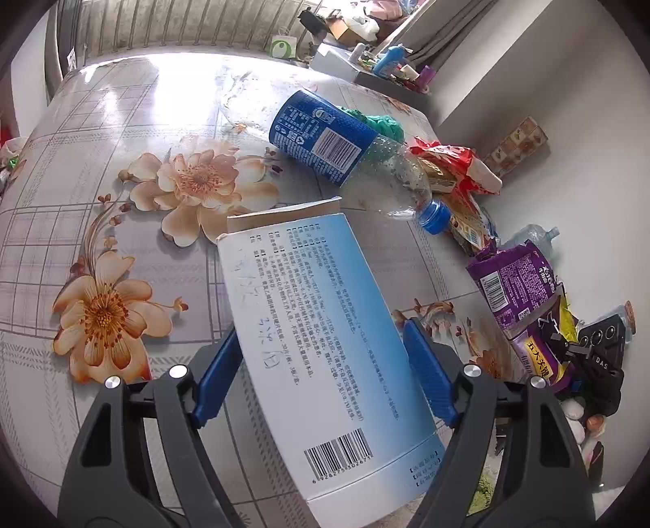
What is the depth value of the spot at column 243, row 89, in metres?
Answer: 0.257 m
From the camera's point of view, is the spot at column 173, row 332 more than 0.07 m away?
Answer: Yes
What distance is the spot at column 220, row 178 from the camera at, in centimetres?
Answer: 18.2 cm
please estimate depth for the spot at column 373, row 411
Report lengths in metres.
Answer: 0.087 m
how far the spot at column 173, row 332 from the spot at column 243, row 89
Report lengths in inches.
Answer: 11.7 in
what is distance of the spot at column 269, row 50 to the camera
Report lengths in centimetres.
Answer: 153.4 cm
